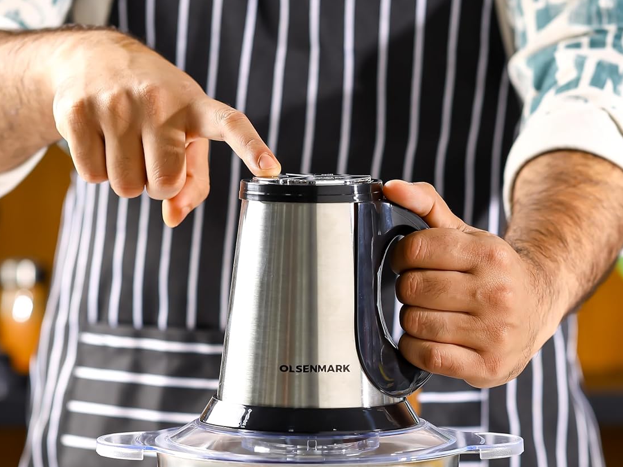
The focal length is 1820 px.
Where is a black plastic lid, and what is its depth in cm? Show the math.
Position in the image: (312, 188)
Opposite edges: (239, 188), (381, 188)
Size in pixels = 381 - 239 = 142 px
Actual size ≈ 8.3 cm
Depth = focal length · actual size / size in pixels = 1820 · 8.3 / 142 = 106.4 cm
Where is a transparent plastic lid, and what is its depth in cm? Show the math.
Position in the image: (310, 443)
Opposite edges: (100, 443), (520, 446)
Size in pixels = √((520 - 100)² + (446 - 443)²) = 420 px
Actual size ≈ 24.7 cm
Depth = focal length · actual size / size in pixels = 1820 · 24.7 / 420 = 107.0 cm
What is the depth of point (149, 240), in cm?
154.7
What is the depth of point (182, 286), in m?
1.536
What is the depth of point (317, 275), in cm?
105.6
